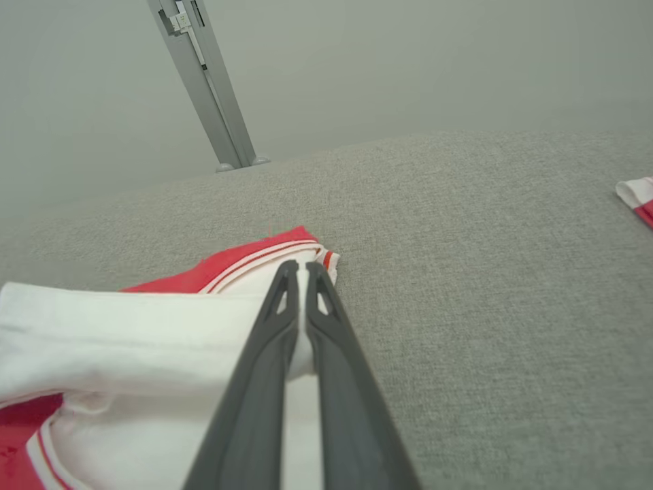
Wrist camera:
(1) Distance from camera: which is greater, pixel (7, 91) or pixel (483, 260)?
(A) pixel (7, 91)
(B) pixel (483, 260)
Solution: A
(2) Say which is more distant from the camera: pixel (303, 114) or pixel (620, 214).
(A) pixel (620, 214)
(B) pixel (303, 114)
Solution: B
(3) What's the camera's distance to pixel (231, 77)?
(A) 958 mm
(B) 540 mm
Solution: B
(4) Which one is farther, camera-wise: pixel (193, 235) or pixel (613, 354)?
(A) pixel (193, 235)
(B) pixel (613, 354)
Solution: A
